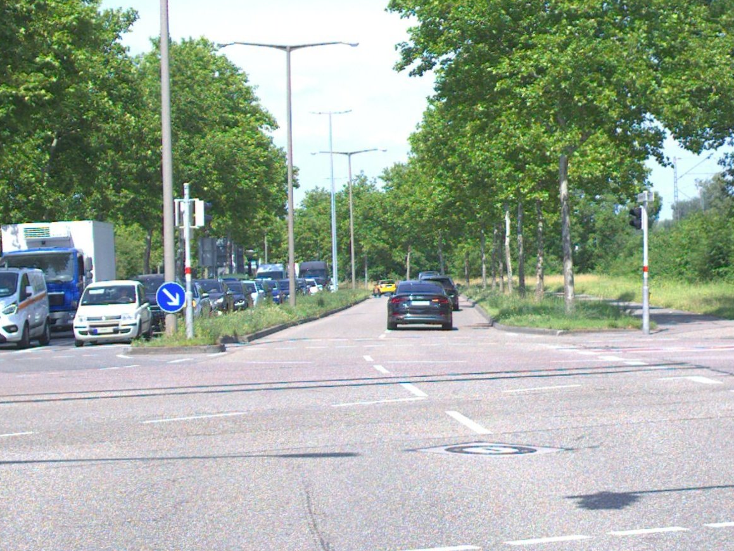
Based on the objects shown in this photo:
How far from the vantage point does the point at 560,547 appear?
445 inches

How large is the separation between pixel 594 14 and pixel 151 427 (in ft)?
129

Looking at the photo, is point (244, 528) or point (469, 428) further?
point (469, 428)

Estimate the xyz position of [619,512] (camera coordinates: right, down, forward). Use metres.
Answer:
(1.49, 1.39, 12.72)

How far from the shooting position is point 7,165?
220 feet

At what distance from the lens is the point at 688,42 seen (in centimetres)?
5725

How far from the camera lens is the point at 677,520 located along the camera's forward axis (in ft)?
40.7

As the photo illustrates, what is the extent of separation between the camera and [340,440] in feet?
59.1

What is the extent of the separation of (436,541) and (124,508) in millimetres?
2455

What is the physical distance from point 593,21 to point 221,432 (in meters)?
39.8

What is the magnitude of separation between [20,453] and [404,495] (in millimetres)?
4575

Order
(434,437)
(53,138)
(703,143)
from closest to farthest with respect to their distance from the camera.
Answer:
(434,437), (703,143), (53,138)

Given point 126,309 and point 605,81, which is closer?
point 126,309

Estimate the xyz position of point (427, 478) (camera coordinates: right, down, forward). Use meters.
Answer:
(0.41, 1.37, 14.80)

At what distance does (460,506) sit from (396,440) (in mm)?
4822

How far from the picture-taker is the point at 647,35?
2200 inches

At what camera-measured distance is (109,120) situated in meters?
76.7

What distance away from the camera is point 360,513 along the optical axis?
1278 centimetres

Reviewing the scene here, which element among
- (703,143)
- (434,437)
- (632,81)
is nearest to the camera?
(434,437)

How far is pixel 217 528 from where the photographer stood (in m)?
12.3

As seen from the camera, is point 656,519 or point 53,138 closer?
point 656,519

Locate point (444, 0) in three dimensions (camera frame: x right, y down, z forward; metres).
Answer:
(2.10, -7.40, 58.82)

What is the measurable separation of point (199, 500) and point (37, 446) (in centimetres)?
464
